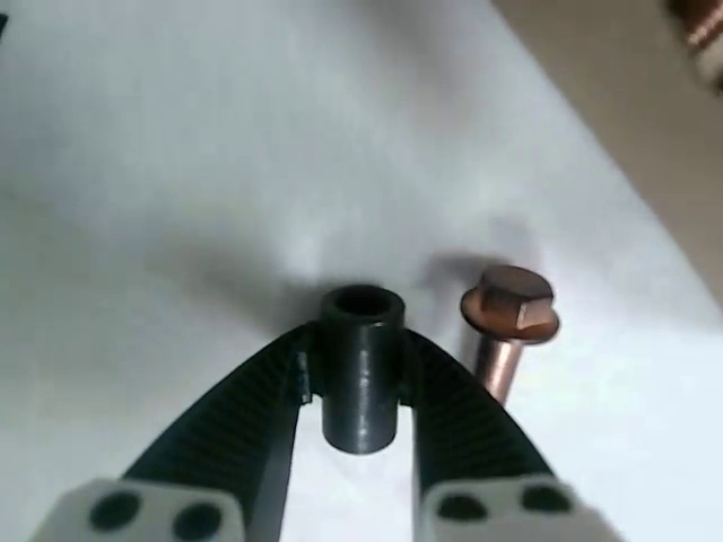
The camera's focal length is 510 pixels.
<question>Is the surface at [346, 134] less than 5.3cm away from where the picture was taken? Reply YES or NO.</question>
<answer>NO.</answer>
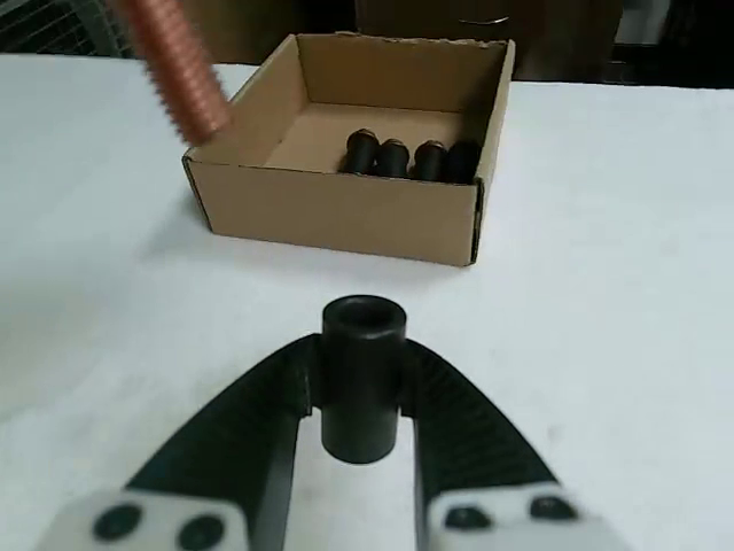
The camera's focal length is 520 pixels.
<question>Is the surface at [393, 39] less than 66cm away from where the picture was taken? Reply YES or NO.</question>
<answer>YES.</answer>
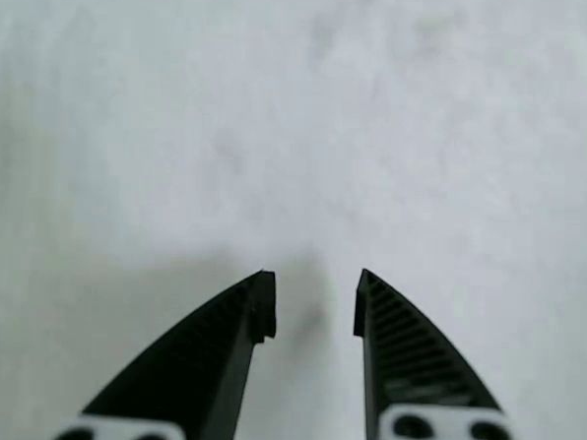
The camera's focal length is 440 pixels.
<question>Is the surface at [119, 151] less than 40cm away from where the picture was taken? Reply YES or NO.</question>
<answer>YES.</answer>
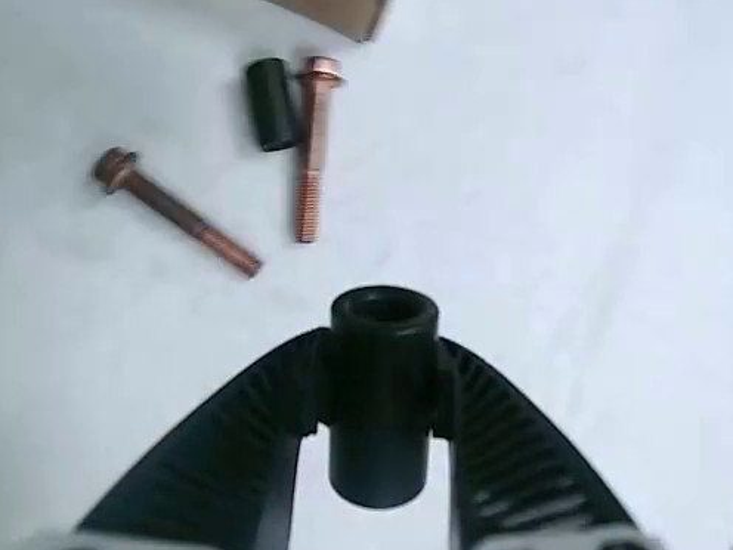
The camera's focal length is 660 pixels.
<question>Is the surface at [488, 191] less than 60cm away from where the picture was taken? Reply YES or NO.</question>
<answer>YES.</answer>
